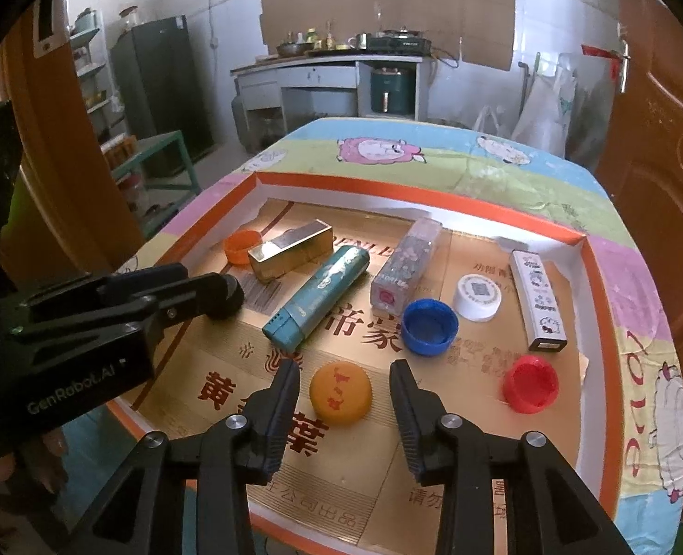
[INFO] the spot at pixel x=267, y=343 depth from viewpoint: 15.6cm.
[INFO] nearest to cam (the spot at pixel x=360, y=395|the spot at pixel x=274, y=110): The spot at pixel x=360, y=395.
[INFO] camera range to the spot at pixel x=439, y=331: 14.7cm.
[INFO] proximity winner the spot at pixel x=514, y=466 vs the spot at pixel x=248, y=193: The spot at pixel x=514, y=466.
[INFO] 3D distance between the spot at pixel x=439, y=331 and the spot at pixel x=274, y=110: 196.9cm.
